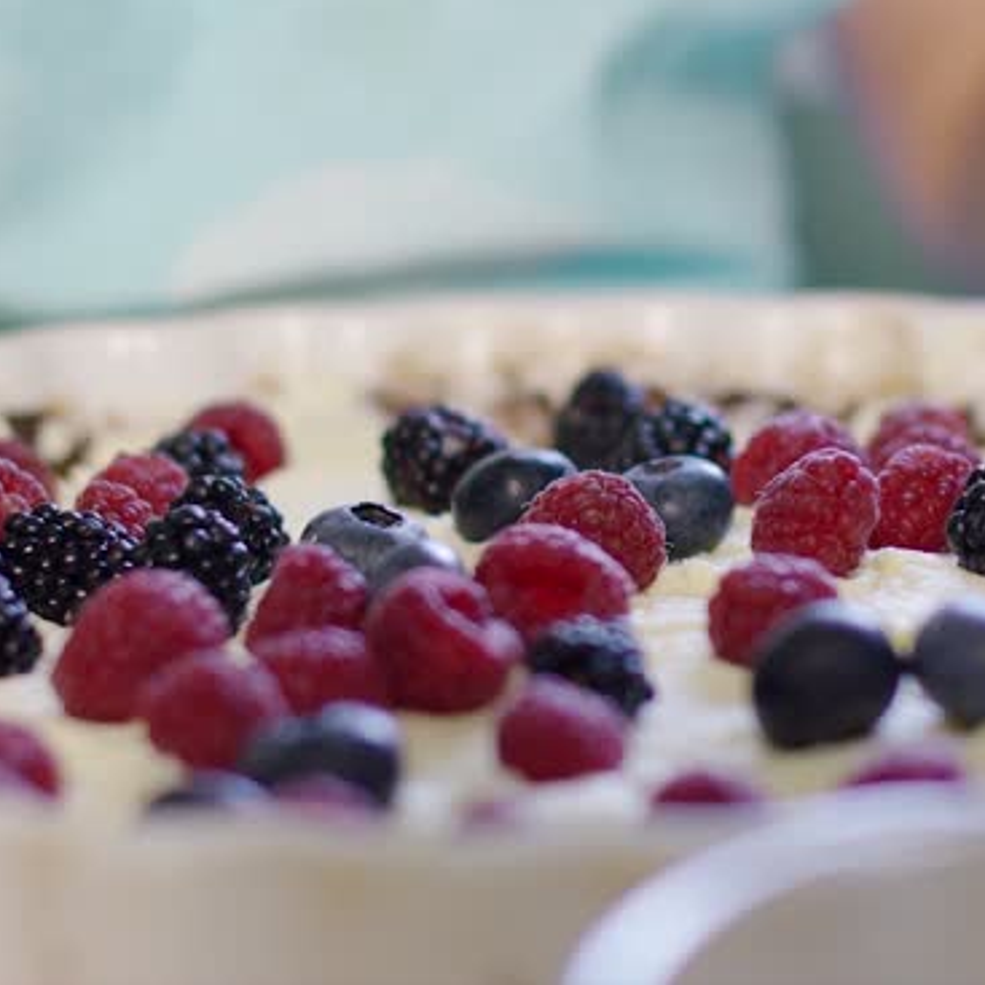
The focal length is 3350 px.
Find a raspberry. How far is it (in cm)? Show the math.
Pixel: (132, 642)
Edge pixels: (63, 699), (199, 586)
Apparent span = √((199 − 63)² + (699 − 586)²) = 177 px
Physical span ≈ 2.1 cm
Distance from the camera = focal length × physical span / apparent span = 3350 × 2.1 / 177 = 39.7 cm
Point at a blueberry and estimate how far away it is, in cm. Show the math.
Pixel: (331, 750)
Edge pixels: (245, 752), (401, 750)
Apparent span = √((401 − 245)² + (752 − 750)²) = 156 px
Physical span ≈ 1.7 cm
Distance from the camera = focal length × physical span / apparent span = 3350 × 1.7 / 156 = 36.5 cm
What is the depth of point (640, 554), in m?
0.448
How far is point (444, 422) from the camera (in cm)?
51.0
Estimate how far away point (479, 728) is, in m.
0.394
